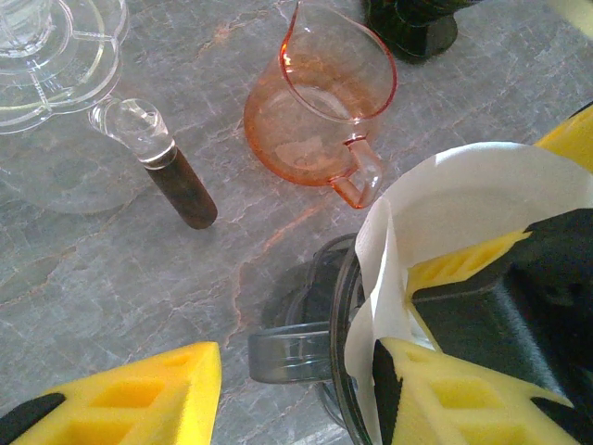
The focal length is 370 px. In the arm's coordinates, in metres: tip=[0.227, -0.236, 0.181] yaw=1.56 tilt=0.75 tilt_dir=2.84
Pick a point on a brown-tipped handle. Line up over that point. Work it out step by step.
Brown-tipped handle: at (181, 185)
Where the gripper would land: (288, 355)
Error right in the image: about -0.039 m
Error up in the image: about 0.081 m
Image right, in the arm's axes = (cos(yaw), sin(yaw)) = (cos(1.56), sin(1.56)) = (0.011, 1.000)
Image up, in the arm's axes = (-sin(yaw), cos(yaw)) = (-1.000, 0.011)
Move = error right * image right + error up * image up = -0.039 * (0.011, 1.000) + 0.081 * (-1.000, 0.011) = (-0.081, -0.038) m
Target = tip + move = (0.227, -0.236) + (-0.081, -0.038) = (0.146, -0.274) m
Distance to move = sqrt((-0.081)^2 + (-0.038)^2) = 0.089 m
Lined up already (within 0.02 m)? 0.089 >= 0.02, so no
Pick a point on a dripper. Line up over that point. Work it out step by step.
Dripper: at (345, 307)
Where the gripper would land: (288, 355)
Error right in the image: about 0.015 m
Error up in the image: about 0.013 m
Image right, in the arm's axes = (cos(yaw), sin(yaw)) = (cos(1.56), sin(1.56)) = (0.011, 1.000)
Image up, in the arm's axes = (-sin(yaw), cos(yaw)) = (-1.000, 0.011)
Move = error right * image right + error up * image up = 0.015 * (0.011, 1.000) + 0.013 * (-1.000, 0.011) = (-0.013, 0.015) m
Target = tip + move = (0.227, -0.236) + (-0.013, 0.015) = (0.214, -0.221) m
Distance to move = sqrt((-0.013)^2 + 0.015^2) = 0.01985 m
Lined up already (within 0.02 m)? 0.01985 < 0.02, so yes
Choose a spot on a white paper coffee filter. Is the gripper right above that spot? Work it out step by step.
White paper coffee filter: at (463, 190)
Where the gripper would land: (288, 355)
Error right in the image: about 0.053 m
Error up in the image: about 0.048 m
Image right, in the arm's axes = (cos(yaw), sin(yaw)) = (cos(1.56), sin(1.56)) = (0.011, 1.000)
Image up, in the arm's axes = (-sin(yaw), cos(yaw)) = (-1.000, 0.011)
Move = error right * image right + error up * image up = 0.053 * (0.011, 1.000) + 0.048 * (-1.000, 0.011) = (-0.047, 0.054) m
Target = tip + move = (0.227, -0.236) + (-0.047, 0.054) = (0.180, -0.182) m
Distance to move = sqrt((-0.047)^2 + 0.054^2) = 0.072 m
Lined up (within 0.02 m)? 0.072 >= 0.02, so no
